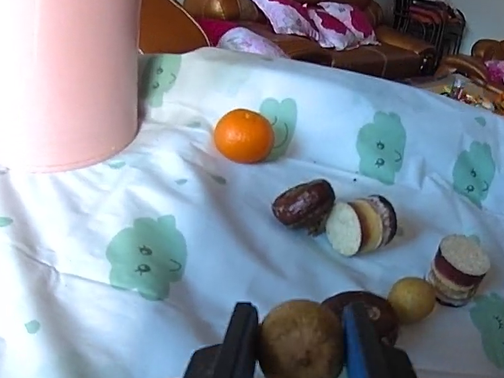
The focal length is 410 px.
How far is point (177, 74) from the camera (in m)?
0.342
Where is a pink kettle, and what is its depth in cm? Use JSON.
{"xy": [52, 91], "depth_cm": 22.7}
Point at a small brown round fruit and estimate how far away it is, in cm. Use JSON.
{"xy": [302, 341], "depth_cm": 10.5}
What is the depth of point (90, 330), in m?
0.159
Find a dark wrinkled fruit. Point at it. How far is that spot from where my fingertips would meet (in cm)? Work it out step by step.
Where the fingertips would meet: pixel (299, 319), depth ≈ 13.1 cm
Dark wrinkled fruit: pixel (302, 207), depth ≈ 23.9 cm
Forward = object depth - fingertip depth = 23.9 - 13.1 = 10.8 cm
Right of the fingertips ≈ 0.2 cm
Down from the fingertips ≈ -3.8 cm
Straight-line distance = √(forward² + right² + down²) = √(10.8² + 0.2² + (-3.8)²) = 11.5 cm
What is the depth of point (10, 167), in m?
0.242
